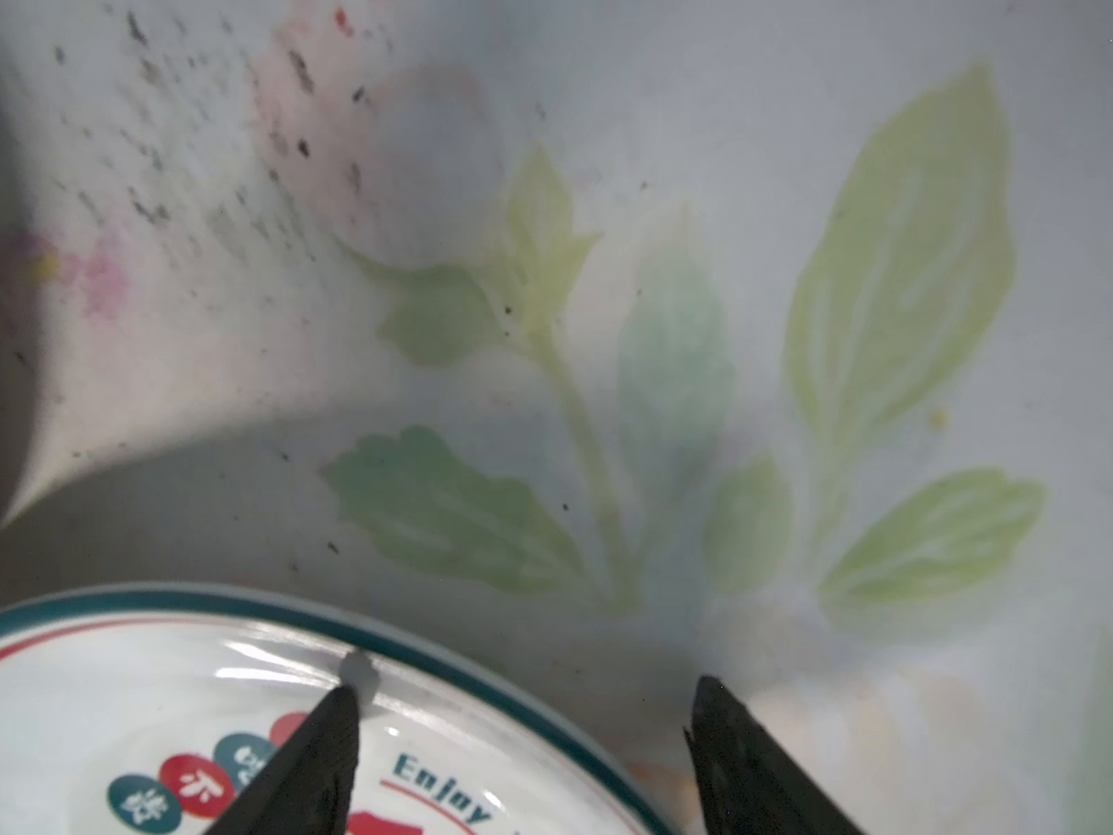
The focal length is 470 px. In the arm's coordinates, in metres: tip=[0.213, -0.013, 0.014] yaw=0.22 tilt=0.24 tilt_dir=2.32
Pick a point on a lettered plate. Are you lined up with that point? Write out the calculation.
Lettered plate: pixel (99, 714)
Spot straight below the gripper: (517, 667)
Gap right in the picture ≈ -0.084 m
Gap up in the picture ≈ -0.003 m
Picture right, in the arm's axes = (cos(yaw), sin(yaw)) = (cos(0.22), sin(0.22)) = (0.976, 0.218)
Picture up, in the arm's axes = (-sin(yaw), cos(yaw)) = (-0.218, 0.976)
Move = gap right × picture right + gap up × picture up = -0.084 × (0.976, 0.218) + (-0.003) × (-0.218, 0.976) = (-0.081, -0.021) m
New position = tip + move = (0.213, -0.013) + (-0.081, -0.021) = (0.132, -0.034) m
Distance to move = √((-0.081)² + (-0.021)²) = 0.084 m
Lined up (within 0.02 m)? 0.084 ≥ 0.02, so no
